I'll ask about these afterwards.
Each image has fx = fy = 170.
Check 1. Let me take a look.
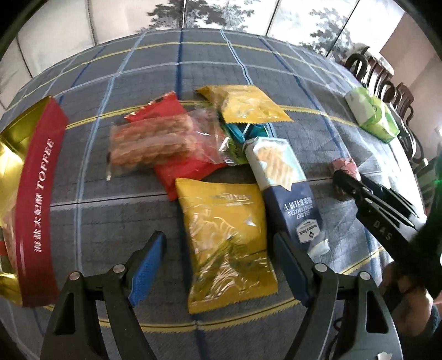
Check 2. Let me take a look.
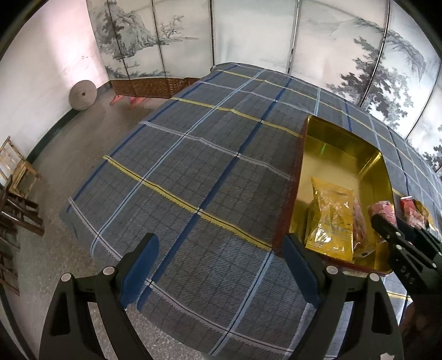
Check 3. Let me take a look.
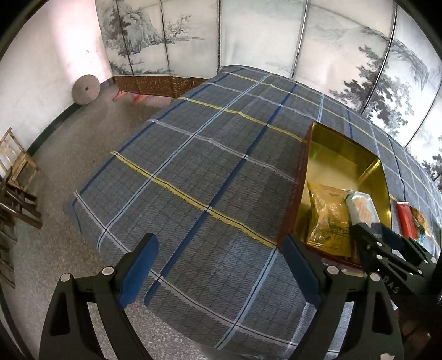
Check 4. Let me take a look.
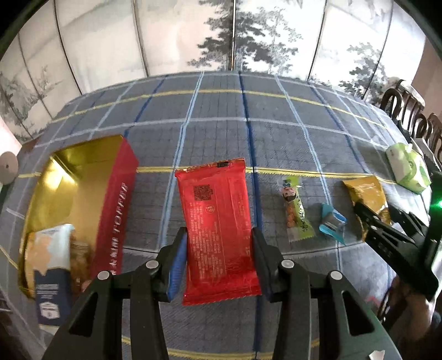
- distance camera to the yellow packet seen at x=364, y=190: 182 mm
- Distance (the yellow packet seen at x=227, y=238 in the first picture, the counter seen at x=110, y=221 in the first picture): 98 mm
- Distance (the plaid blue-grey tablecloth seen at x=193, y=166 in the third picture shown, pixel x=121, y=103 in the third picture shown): 2016 mm
